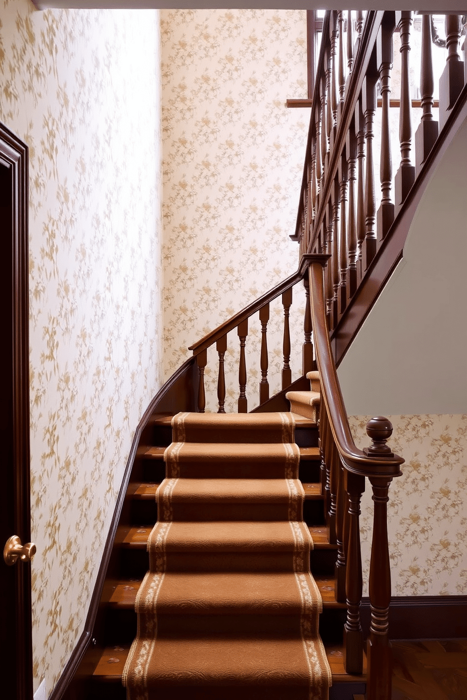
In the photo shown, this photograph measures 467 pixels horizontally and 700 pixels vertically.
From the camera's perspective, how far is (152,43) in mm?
4113

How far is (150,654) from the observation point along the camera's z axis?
6.56 feet

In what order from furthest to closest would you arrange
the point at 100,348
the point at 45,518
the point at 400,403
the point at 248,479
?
the point at 400,403
the point at 248,479
the point at 100,348
the point at 45,518

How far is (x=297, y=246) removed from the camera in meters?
4.79

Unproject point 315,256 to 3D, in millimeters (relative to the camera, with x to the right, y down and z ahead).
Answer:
(497, -568, 3029)

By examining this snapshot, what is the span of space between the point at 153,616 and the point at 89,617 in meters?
0.27

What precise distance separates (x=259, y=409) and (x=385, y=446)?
176 cm

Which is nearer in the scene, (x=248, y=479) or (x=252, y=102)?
(x=248, y=479)

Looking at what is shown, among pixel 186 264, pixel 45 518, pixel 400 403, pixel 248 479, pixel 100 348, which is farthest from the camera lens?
pixel 186 264

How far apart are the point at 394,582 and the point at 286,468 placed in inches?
73.2

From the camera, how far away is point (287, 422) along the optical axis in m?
2.96

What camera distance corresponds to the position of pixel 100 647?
6.70 ft

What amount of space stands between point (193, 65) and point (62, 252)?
12.6ft

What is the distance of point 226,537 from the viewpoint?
234 centimetres

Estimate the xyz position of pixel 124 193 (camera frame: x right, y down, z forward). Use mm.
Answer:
(-612, -878, 2811)

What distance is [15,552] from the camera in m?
1.27

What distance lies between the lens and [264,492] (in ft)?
8.33

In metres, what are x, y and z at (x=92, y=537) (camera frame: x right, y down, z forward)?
(-0.58, 0.77, 2.05)

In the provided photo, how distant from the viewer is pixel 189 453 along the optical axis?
9.18ft

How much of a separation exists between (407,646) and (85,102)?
3892 millimetres

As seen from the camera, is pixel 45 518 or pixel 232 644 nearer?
pixel 45 518

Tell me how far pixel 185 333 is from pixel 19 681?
3512 millimetres

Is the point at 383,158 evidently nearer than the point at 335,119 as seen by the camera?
Yes
